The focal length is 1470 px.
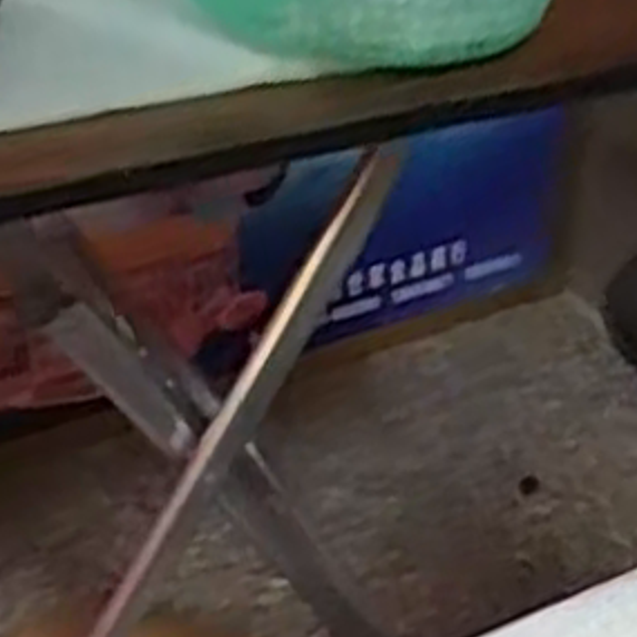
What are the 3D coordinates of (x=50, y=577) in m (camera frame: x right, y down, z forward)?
(-0.257, 0.249, 1.397)

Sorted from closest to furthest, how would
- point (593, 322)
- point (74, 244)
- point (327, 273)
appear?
point (327, 273)
point (74, 244)
point (593, 322)

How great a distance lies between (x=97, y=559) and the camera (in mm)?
1422

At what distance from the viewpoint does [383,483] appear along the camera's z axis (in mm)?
1634

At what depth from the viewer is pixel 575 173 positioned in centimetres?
174.4

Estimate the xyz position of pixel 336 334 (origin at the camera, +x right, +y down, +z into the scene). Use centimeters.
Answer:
(2.0, 1.8, 164.6)

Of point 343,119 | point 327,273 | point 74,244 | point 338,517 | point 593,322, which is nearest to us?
point 343,119

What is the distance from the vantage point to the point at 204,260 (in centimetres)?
152.0

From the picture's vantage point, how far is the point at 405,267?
1.664 metres

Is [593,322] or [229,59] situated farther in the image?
[593,322]

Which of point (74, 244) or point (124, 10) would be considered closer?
point (124, 10)

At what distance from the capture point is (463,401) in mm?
1694

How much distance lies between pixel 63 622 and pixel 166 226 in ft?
1.331

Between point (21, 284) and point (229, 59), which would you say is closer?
point (229, 59)

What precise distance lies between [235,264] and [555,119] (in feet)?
1.315

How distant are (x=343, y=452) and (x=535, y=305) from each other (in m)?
0.319

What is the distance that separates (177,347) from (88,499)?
0.183 metres

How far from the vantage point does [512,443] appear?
165.0 cm

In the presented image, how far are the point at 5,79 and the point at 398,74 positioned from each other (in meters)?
0.185

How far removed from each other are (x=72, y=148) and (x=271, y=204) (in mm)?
851

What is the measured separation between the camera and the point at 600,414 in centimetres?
166.2

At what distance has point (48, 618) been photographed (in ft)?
4.398

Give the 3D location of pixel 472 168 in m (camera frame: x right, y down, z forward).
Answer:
(0.172, -0.166, 1.648)
